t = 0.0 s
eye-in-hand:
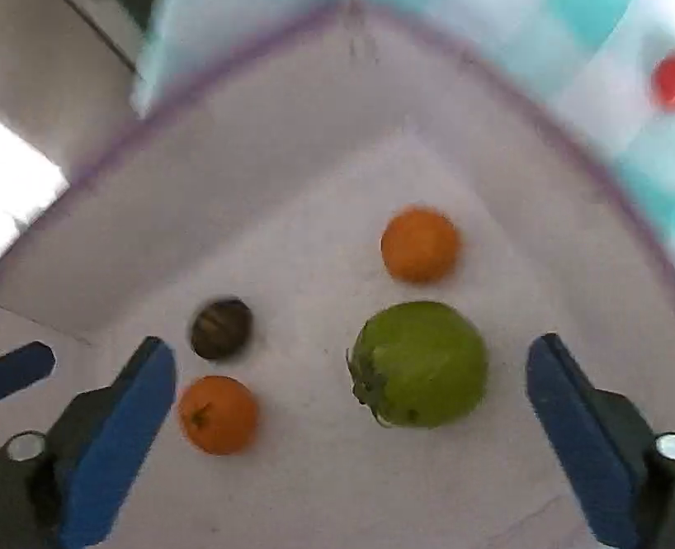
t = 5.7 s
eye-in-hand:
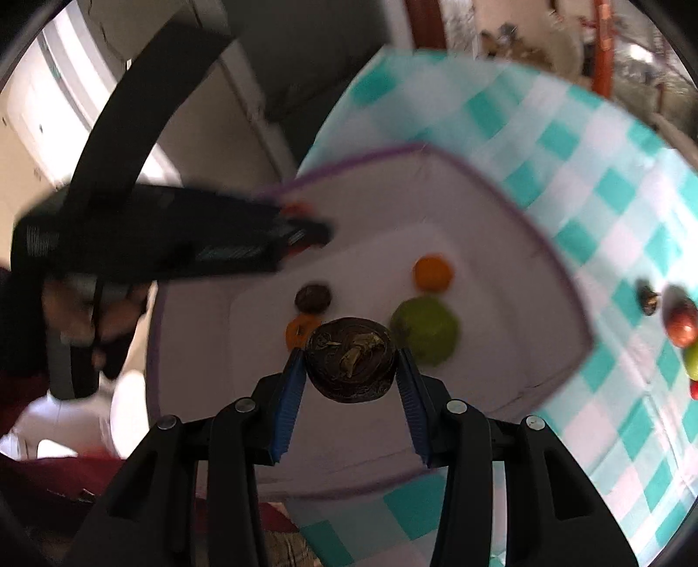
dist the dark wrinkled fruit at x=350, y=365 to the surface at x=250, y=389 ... 221 millimetres.
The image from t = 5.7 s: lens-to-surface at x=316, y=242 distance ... 163 millimetres.
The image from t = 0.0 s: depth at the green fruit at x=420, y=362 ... 218 millimetres.
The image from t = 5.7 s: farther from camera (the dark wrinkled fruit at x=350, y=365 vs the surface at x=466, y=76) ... The surface at x=466, y=76.
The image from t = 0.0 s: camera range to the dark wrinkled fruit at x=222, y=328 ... 310 millimetres.
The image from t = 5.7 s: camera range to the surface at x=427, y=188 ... 280 millimetres.
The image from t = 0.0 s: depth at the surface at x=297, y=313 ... 312 millimetres.
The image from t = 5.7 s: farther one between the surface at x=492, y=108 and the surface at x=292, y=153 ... The surface at x=292, y=153.
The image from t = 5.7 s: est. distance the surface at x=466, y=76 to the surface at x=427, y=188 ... 159 millimetres.
